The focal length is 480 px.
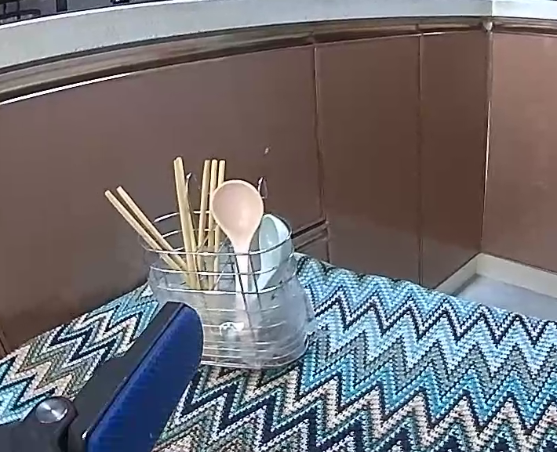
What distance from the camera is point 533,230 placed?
1154 millimetres

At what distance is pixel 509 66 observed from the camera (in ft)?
3.404

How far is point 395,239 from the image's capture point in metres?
1.009

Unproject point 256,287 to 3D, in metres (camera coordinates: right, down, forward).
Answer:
(-0.020, 0.053, 0.411)

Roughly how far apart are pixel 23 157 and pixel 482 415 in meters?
0.530

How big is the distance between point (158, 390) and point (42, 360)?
0.467 m

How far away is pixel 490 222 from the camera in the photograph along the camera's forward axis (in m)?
1.252

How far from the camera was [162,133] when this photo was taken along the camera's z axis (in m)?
0.604

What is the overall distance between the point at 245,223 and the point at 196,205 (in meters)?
0.241

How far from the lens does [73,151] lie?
1.750ft

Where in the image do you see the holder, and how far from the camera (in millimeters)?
(246,298), 418 millimeters

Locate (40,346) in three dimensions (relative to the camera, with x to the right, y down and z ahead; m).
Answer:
(-0.281, 0.141, 0.497)

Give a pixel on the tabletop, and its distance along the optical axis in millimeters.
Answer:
(413, 410), 379 millimeters

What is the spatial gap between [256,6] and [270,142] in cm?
20.2

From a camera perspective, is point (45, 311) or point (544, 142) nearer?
point (45, 311)

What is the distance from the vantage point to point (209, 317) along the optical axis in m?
0.434

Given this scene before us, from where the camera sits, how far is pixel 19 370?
0.462 metres

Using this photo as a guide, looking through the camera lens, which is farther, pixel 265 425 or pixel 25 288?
pixel 25 288

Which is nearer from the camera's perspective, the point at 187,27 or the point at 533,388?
the point at 533,388
